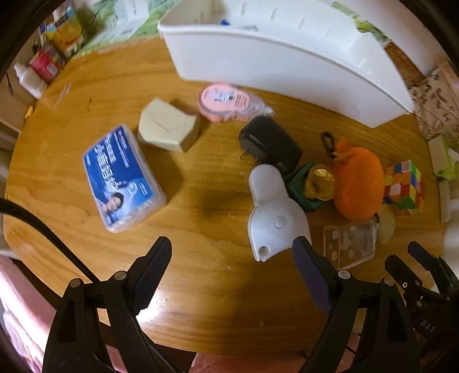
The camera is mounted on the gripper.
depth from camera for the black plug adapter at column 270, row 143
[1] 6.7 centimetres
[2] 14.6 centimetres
2
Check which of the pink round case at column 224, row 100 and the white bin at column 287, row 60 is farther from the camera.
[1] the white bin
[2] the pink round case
2
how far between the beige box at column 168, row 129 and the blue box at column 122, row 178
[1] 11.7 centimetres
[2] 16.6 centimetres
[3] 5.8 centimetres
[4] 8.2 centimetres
3
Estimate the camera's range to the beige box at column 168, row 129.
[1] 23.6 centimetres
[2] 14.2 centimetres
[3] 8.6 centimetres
2
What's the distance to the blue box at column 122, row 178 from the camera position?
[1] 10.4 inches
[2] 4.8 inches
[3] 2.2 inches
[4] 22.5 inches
2
